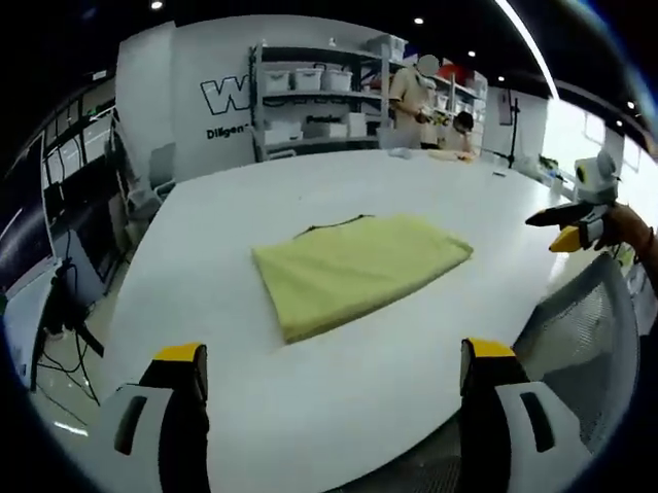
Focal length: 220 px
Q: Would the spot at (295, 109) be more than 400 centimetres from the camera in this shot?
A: Nope.
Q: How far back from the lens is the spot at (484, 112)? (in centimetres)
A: About 324.1 centimetres.
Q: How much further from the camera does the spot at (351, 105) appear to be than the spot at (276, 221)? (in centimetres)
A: 221.0 centimetres behind.
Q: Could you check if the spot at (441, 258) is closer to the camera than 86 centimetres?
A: Yep.
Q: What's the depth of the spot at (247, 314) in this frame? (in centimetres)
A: That's 26.9 centimetres.
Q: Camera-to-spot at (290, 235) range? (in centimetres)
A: Somewhere near 43.1 centimetres.
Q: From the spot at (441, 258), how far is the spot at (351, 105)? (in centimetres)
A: The distance is about 312.5 centimetres.
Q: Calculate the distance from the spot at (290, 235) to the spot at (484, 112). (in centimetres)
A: ~539.4 centimetres
